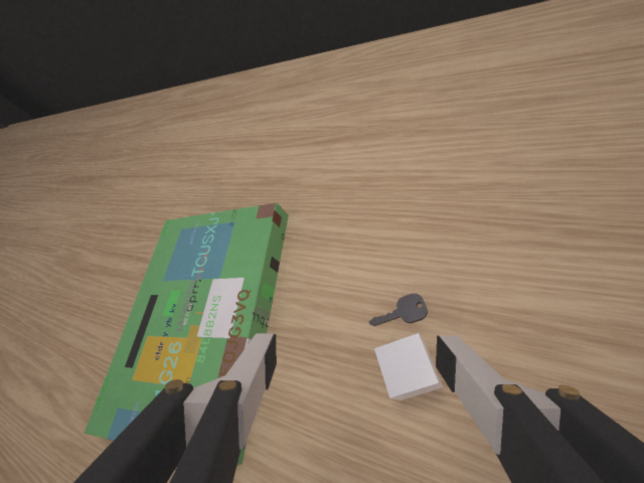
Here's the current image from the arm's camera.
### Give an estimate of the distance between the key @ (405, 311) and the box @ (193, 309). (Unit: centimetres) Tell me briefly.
Around 18.6 centimetres, point to point.

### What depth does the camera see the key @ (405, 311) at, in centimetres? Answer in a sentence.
It's about 23.4 centimetres away.

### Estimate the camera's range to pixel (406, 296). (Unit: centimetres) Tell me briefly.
Close to 23.9 centimetres.

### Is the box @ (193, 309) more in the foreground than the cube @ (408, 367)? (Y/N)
N

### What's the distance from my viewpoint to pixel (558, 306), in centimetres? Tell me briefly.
20.1 centimetres from the camera.

